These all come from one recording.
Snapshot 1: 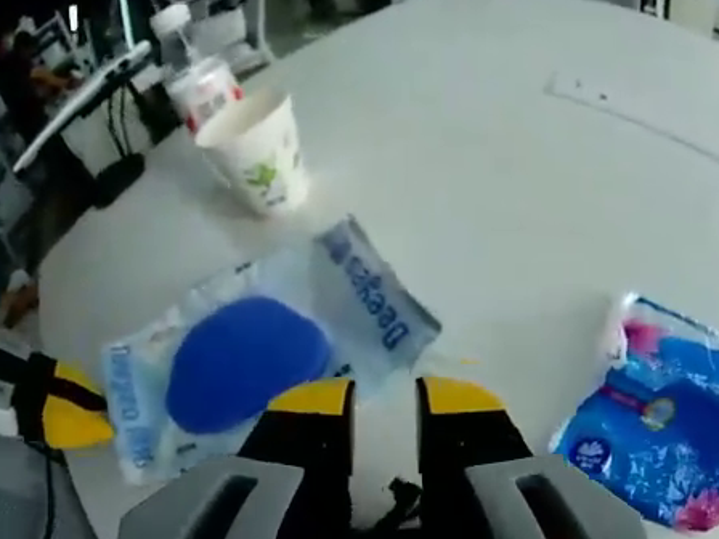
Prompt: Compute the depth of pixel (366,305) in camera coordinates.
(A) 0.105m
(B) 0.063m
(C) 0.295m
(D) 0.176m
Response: (D)

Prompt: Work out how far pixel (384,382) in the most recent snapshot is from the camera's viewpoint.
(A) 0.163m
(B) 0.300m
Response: (A)

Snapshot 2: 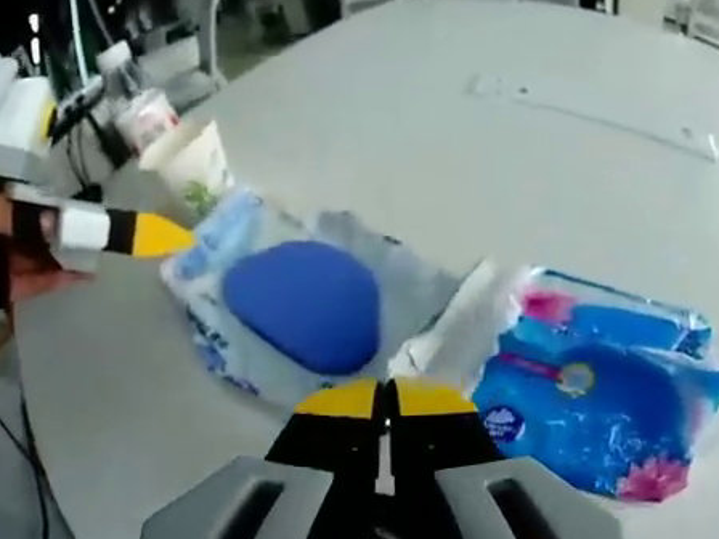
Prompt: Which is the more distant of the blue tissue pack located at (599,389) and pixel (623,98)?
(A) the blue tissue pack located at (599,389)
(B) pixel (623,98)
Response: (B)

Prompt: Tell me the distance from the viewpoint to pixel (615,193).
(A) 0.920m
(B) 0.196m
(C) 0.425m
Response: (B)

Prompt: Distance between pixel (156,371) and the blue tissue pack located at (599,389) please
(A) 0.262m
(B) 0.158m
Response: (A)

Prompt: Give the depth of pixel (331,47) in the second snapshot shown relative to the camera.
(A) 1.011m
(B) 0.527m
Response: (B)

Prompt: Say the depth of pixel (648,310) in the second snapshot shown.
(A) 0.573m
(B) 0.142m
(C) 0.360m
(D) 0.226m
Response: (B)

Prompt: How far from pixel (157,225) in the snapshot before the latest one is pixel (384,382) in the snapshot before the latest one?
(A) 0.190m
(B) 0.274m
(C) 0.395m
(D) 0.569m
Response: (B)

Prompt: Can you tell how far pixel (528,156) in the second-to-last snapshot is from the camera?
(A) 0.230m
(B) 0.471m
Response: (A)

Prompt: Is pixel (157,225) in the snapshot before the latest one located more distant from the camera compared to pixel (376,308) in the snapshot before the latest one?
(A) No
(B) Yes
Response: (B)

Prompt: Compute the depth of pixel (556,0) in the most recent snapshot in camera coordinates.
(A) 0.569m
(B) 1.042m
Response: (A)

